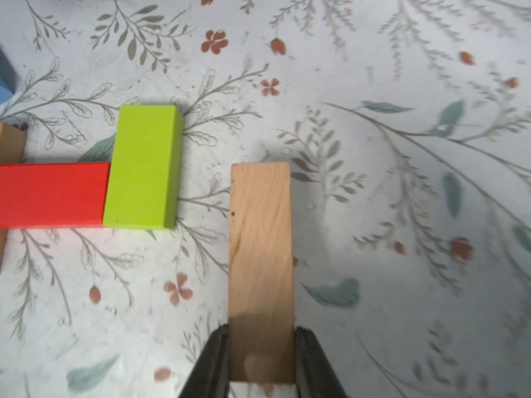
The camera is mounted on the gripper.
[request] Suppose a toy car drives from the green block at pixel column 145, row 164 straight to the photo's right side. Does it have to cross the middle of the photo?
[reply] yes
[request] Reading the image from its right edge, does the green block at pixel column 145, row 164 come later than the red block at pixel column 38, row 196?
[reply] no
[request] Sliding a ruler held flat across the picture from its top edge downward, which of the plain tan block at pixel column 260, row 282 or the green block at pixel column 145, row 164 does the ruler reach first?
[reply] the green block
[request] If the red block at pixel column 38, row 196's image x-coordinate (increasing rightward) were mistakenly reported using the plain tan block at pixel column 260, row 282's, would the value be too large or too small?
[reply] too large
